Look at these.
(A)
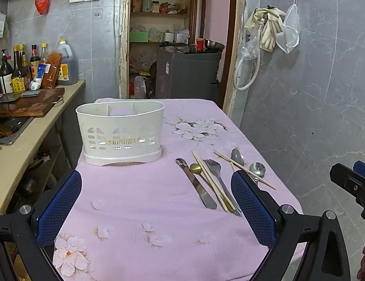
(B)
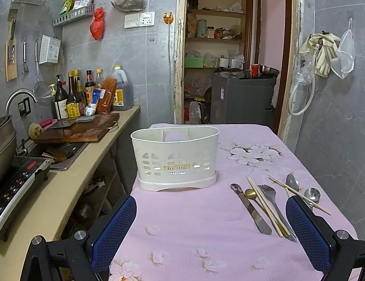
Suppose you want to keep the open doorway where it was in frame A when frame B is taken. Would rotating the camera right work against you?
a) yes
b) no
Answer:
b
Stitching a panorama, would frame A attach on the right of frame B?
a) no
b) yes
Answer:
b
